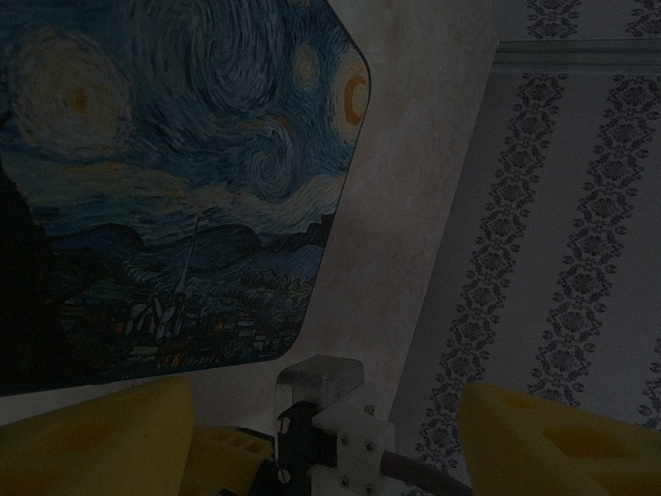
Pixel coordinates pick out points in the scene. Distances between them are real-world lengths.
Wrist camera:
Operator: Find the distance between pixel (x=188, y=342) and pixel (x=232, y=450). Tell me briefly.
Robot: Around 119 millimeters.
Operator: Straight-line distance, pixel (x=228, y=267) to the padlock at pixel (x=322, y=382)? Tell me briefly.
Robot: I get 67 millimeters.
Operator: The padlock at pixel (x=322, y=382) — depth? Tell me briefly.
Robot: About 164 millimeters.
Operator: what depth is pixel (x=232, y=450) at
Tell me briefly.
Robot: About 211 millimeters.
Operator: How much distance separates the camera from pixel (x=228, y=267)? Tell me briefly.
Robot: It's 127 millimeters away.
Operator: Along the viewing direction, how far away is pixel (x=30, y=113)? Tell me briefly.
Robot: It's roughly 72 millimeters from the lens.
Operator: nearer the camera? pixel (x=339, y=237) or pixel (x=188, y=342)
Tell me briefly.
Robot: I'd say pixel (x=188, y=342).
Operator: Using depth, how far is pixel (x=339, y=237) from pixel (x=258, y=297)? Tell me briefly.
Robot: Just about 206 millimeters.
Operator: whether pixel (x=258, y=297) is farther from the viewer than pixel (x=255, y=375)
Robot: No.
